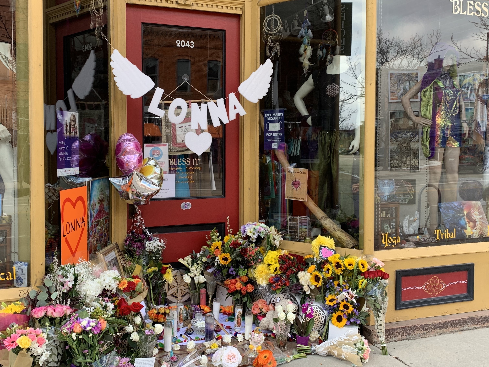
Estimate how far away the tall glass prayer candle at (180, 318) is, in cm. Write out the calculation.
Edge pixels: (178, 301), (179, 330)
Physical span ≈ 27.4 cm
Apparent span = √((179 − 178)² + (330 − 301)²) = 29 px
Focal length ≈ 460 px
Depth = focal length × physical span / apparent span = 460 × 27.4 / 29 = 434.6 cm
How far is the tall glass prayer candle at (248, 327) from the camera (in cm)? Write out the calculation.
Edge pixels: (248, 310), (248, 339)
Physical span ≈ 24.9 cm
Apparent span = 339 − 310 = 29 px
Depth = focal length × physical span / apparent span = 460 × 24.9 / 29 = 395.0 cm
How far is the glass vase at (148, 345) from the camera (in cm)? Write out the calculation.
Edge pixels: (147, 334), (147, 357)
Physical span ≈ 17.7 cm
Apparent span = 357 − 334 = 23 px
Depth = focal length × physical span / apparent span = 460 × 17.7 / 23 = 354.0 cm
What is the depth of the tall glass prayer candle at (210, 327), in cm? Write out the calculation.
Edge pixels: (210, 313), (209, 340)
Physical span ≈ 23.9 cm
Apparent span = √((210 − 209)² + (340 − 313)²) = 27 px
Depth = focal length × physical span / apparent span = 460 × 23.9 / 27 = 407.2 cm
